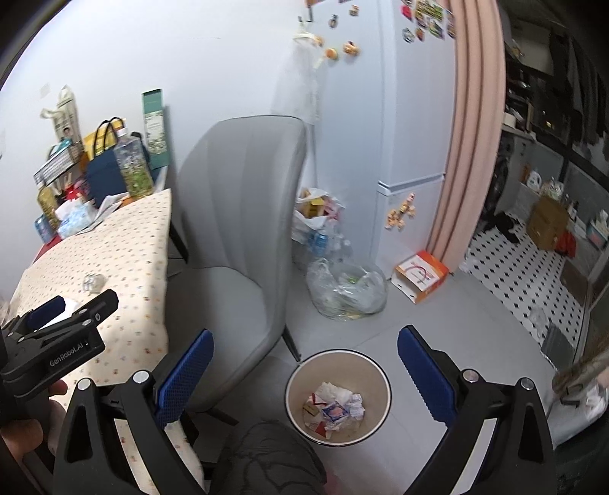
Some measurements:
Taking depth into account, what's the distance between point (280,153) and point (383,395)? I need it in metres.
Estimated: 0.591 metres.

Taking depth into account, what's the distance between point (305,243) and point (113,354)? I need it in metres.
Estimated: 0.992 metres.

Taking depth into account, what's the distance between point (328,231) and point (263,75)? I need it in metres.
Estimated: 0.834 metres.

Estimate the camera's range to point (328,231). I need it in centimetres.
The camera is 110.4 centimetres from point (328,231).

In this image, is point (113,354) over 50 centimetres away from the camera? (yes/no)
No.

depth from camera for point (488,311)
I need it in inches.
It's roughly 39.6 inches from the lens.

